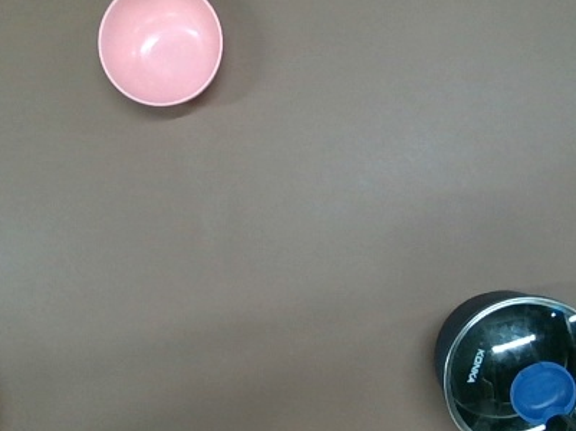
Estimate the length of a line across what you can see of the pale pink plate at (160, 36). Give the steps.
True size: about 13.7 cm
Edge pixels: (98, 42), (221, 42)
Apparent size = 221 - 98 = 123 px
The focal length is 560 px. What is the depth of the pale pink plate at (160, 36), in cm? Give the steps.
Depth = focal length * true size / apparent size = 560 * 13.7 / 123 = 62.4 cm
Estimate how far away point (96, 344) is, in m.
0.67
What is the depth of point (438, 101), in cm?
63.9
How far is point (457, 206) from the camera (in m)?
0.64
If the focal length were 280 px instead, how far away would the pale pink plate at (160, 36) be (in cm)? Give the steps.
Depth = focal length * true size / apparent size = 280 * 13.7 / 123 = 31.2 cm
